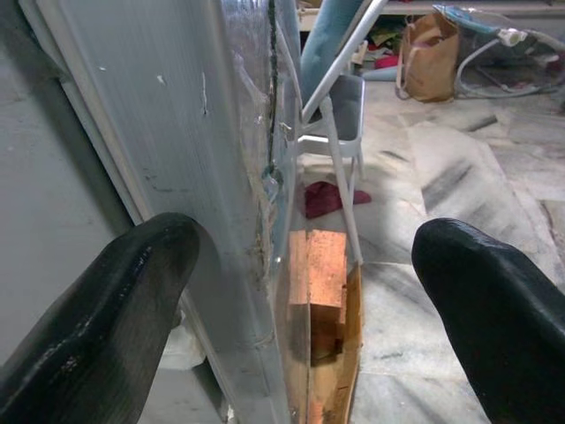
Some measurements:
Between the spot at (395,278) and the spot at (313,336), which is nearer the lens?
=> The spot at (313,336).
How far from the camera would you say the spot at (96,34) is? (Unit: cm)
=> Around 7.3 centimetres.
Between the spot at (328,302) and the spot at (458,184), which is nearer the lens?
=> The spot at (328,302).
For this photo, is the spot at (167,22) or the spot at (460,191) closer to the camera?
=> The spot at (167,22).
